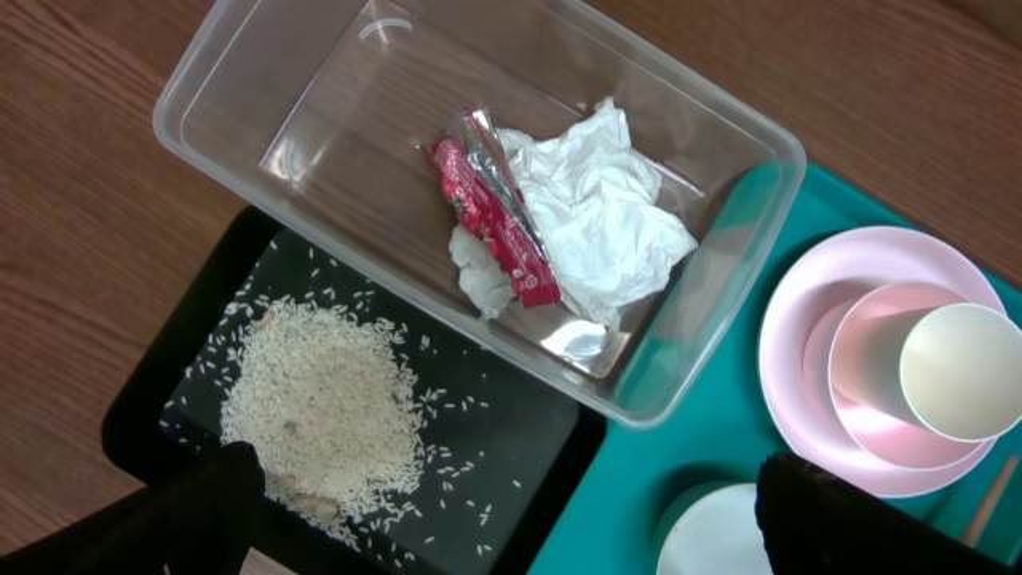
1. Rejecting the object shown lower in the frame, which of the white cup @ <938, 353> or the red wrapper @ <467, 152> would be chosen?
the red wrapper
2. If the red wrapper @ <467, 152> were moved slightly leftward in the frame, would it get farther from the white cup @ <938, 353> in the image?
yes
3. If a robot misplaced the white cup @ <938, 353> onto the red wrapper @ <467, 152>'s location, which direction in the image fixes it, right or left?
right
